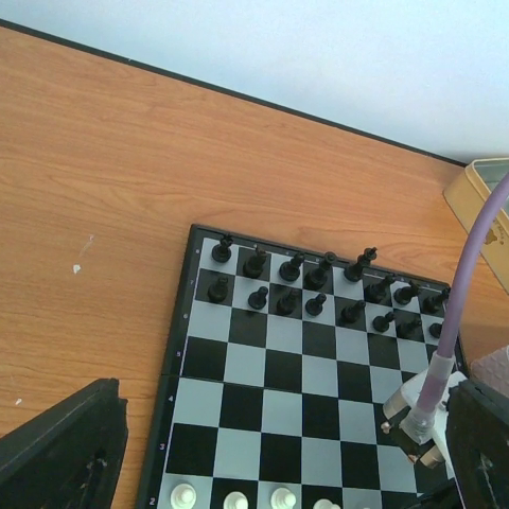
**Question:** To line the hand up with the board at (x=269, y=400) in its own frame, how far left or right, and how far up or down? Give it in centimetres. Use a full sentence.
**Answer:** The sideways and vertical offset from the gripper's axis to the board at (x=269, y=400) is 1.3 centimetres left and 16.0 centimetres down.

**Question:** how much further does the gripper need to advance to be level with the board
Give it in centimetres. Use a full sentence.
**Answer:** The along-axis distance from the fingertips to the board works out to 16.8 centimetres.

